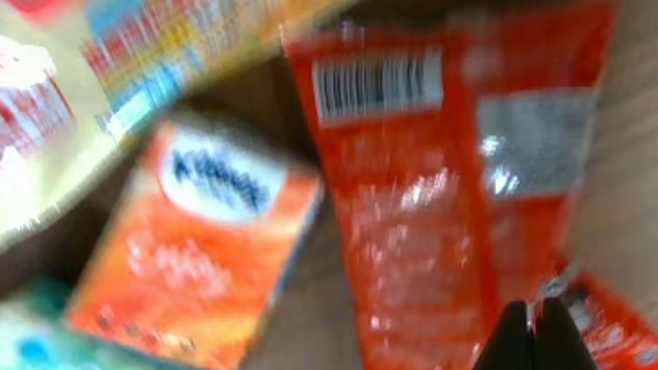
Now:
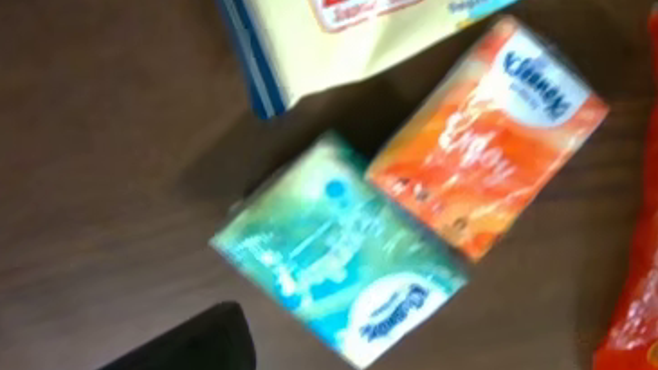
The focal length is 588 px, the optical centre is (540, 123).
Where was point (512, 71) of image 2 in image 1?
[190, 170]
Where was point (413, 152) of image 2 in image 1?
[105, 288]
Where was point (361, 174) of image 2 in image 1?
[57, 324]
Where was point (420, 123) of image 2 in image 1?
[103, 256]
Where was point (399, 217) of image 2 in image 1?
[119, 356]
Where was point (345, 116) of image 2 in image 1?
[63, 250]
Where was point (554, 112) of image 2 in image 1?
[254, 201]
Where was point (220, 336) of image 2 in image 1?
on the gripper
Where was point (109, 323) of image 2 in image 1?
out of view
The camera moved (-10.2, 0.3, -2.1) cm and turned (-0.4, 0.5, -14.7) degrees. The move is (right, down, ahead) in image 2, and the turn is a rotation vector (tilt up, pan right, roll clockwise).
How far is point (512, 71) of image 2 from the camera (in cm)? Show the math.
Same point in image 1: (190, 170)
Lens distortion: small
Corrected for the turn = (190, 170) rotated by (0.4, -0.5, 14.7) degrees = (183, 75)
Disparity in x = 183 - 512 = -329 px
Pixels from centre = 183 - 540 = -357 px
Depth = (focal length * move right - pixels from centre * move ahead) / disparity = (588 * (-10.2) - (-357) * (-2.1)) / (-329) = (-5997.6 - 749.7) / (-329) = -6747.3 / (-329) = 20.5 cm
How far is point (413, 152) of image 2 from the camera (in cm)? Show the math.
Same point in image 1: (105, 288)
Lens distortion: too large to triangulate
Depth by eye ~ 20.1 cm
